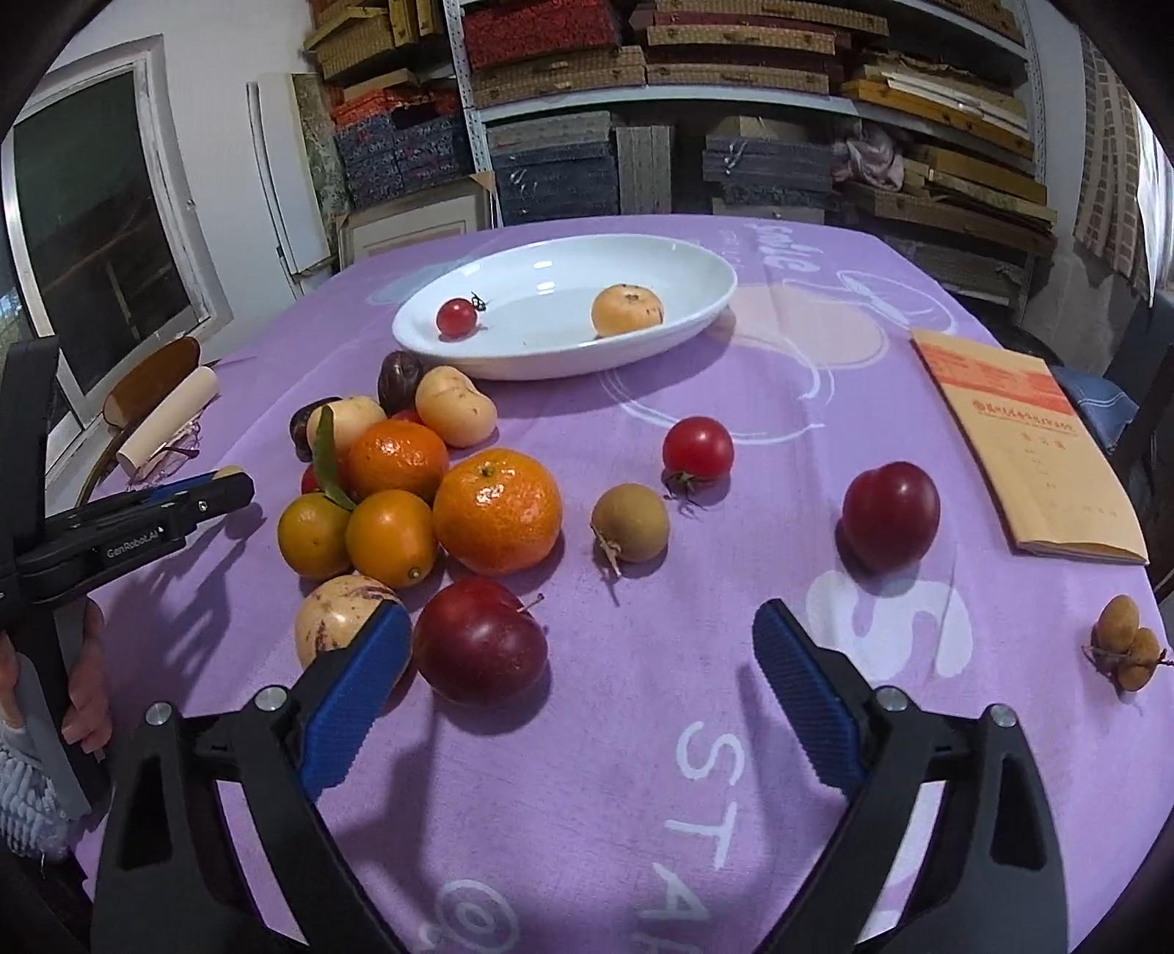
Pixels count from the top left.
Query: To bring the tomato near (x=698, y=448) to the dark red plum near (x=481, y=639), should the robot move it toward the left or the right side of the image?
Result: left
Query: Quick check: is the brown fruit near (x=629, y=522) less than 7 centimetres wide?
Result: Yep.
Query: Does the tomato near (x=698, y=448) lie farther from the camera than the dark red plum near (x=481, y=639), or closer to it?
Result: farther
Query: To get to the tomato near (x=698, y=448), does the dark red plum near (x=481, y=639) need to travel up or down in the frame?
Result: up
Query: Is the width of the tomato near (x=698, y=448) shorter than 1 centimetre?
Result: Nope.
